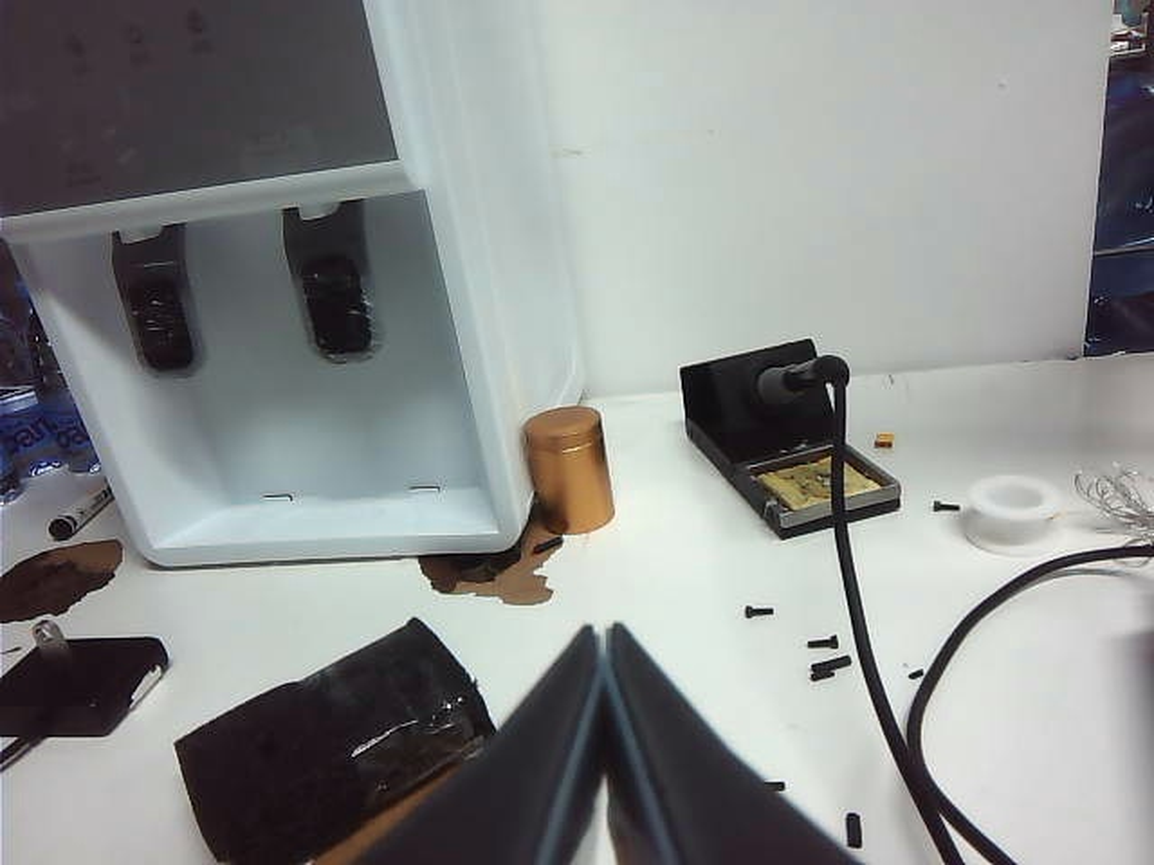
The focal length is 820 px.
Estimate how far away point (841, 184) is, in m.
0.570
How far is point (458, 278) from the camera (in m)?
0.398
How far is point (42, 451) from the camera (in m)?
0.686
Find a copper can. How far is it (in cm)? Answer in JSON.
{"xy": [563, 437], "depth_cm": 44.9}
